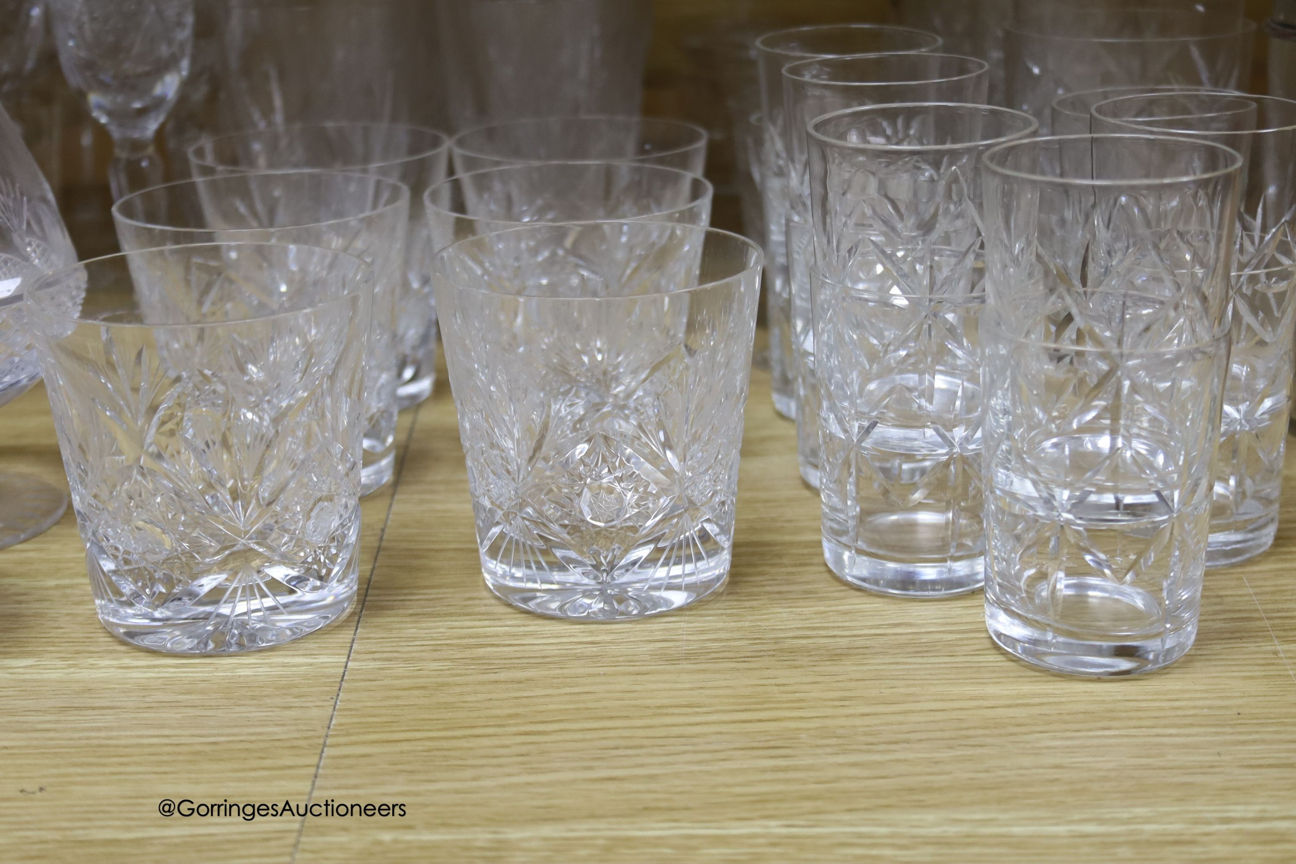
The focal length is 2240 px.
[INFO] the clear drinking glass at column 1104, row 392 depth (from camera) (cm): 54.9
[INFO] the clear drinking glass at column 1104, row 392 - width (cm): 5.9
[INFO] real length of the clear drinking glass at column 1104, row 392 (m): 0.132
